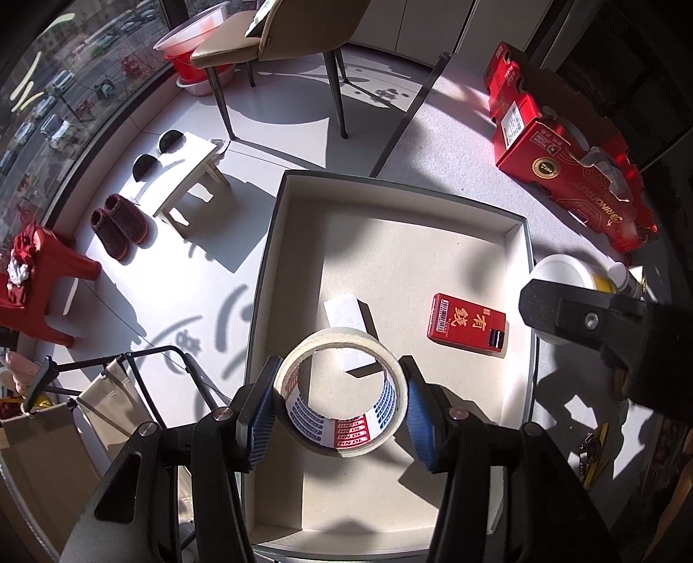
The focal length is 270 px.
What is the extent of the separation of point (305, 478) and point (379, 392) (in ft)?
0.296

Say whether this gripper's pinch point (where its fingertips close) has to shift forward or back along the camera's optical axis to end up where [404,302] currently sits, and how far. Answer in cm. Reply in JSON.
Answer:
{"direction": "forward", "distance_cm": 6.9}

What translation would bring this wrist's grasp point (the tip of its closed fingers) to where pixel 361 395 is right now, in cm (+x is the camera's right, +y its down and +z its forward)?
(1.5, 3.8, 5.3)

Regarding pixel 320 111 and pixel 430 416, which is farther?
pixel 320 111

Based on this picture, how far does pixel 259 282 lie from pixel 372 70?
1442mm

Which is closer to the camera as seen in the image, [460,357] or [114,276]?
[460,357]

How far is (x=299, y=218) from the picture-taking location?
20.9 centimetres

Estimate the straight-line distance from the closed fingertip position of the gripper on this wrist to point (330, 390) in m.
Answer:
0.063

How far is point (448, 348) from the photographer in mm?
194

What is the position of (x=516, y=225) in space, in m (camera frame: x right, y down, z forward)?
(0.162, -0.064, 0.201)

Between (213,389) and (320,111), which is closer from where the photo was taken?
(213,389)

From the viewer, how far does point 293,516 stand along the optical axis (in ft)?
0.526

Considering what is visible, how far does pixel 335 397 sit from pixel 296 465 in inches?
2.53

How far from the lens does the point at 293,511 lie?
0.161m

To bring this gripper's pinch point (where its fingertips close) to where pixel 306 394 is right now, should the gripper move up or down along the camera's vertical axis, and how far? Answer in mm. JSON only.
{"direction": "down", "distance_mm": 37}

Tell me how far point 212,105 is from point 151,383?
1214 millimetres

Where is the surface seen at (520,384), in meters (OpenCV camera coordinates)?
(0.149, 0.074, 0.174)

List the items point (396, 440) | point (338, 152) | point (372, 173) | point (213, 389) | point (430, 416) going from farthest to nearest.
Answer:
point (338, 152), point (213, 389), point (372, 173), point (396, 440), point (430, 416)

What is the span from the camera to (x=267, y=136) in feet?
2.871

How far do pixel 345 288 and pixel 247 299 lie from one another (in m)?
0.614

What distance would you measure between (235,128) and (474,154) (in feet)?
3.322

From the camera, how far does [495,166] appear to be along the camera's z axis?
0.801 ft

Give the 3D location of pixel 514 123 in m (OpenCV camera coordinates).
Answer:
(0.189, -0.185, 0.196)

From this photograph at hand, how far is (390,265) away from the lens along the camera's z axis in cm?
20.5

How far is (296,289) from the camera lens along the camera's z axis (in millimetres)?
197

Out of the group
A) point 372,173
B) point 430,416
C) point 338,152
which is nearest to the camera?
point 430,416

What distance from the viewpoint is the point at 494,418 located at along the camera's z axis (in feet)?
0.610
